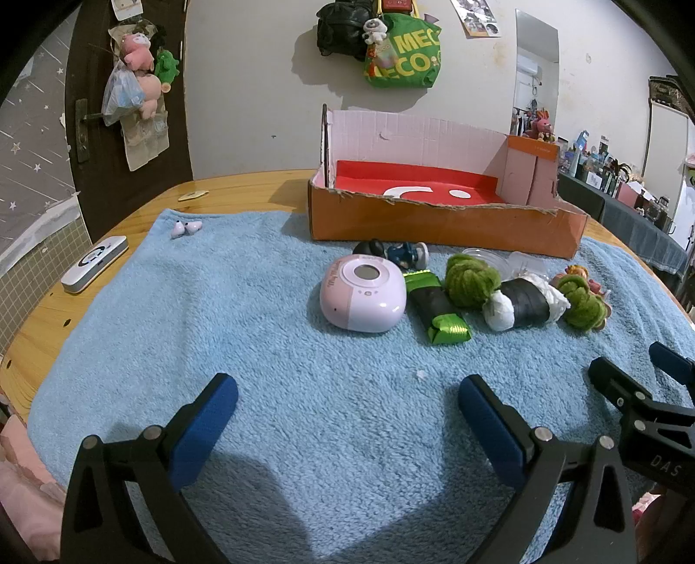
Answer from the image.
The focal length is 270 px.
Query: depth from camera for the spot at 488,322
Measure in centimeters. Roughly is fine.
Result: 13 centimeters
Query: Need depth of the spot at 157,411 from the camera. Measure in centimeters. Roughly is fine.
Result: 9 centimeters
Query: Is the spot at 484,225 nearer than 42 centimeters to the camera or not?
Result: yes
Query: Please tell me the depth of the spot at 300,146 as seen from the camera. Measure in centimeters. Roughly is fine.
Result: 117 centimeters
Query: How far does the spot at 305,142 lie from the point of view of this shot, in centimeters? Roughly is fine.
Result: 116 centimeters
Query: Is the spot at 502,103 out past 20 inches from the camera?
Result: yes
